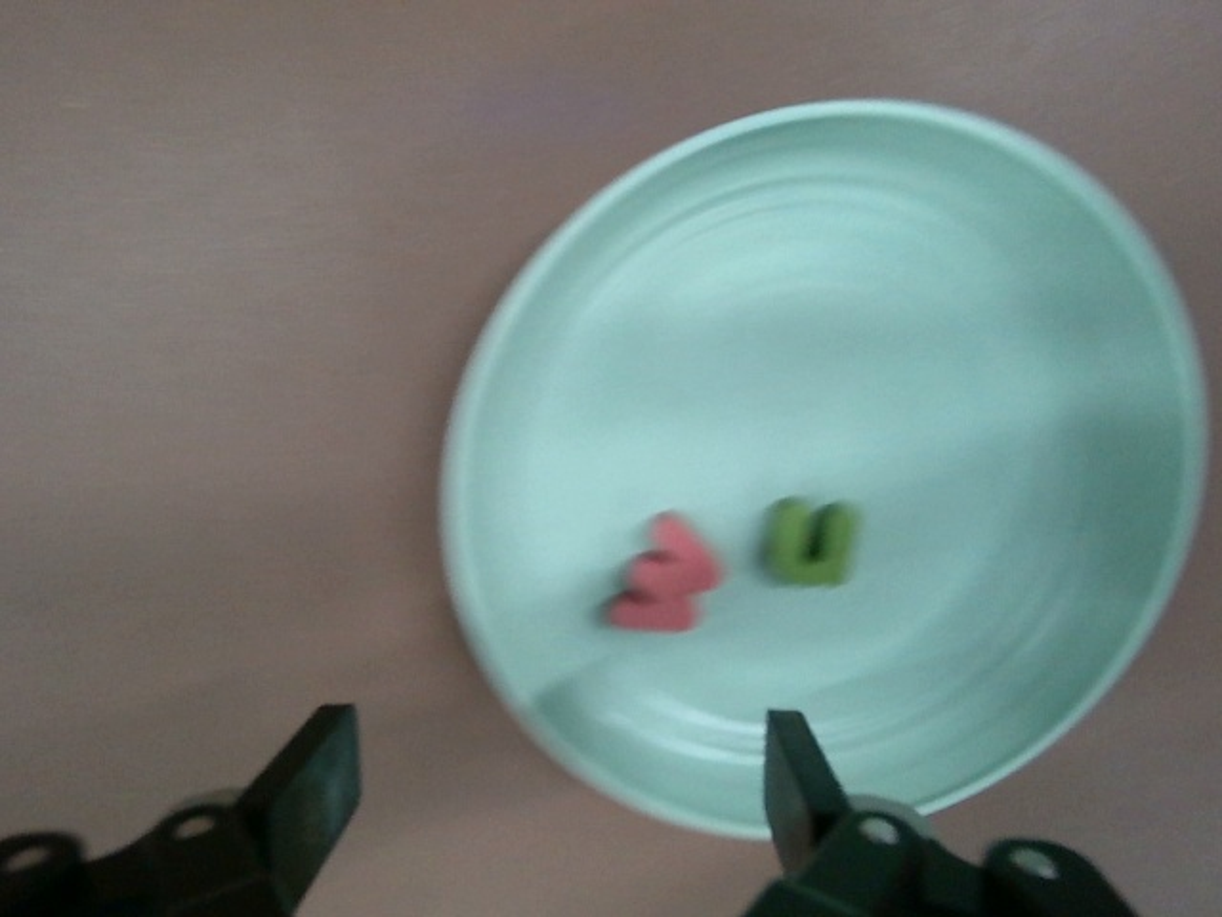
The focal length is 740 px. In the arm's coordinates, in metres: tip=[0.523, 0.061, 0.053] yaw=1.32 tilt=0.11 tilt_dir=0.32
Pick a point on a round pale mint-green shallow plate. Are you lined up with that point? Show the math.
Round pale mint-green shallow plate: at (884, 306)
Spot straight below the gripper: (566, 636)
Gap right in the image ~ 0.089 m
Gap up in the image ~ 0.092 m
Image right, in the arm's axes = (cos(yaw), sin(yaw)) = (cos(1.32), sin(1.32)) = (0.248, 0.969)
Image up, in the arm's axes = (-sin(yaw), cos(yaw)) = (-0.969, 0.248)
Move = gap right * image right + gap up * image up = 0.089 * (0.248, 0.969) + 0.092 * (-0.969, 0.248) = (-0.067, 0.109) m
New position = tip + move = (0.523, 0.061) + (-0.067, 0.109) = (0.456, 0.170) m
Distance to move = sqrt((-0.067)**2 + 0.109**2) = 0.128 m
Lined up (within 0.02 m)? 0.128 >= 0.02, so no
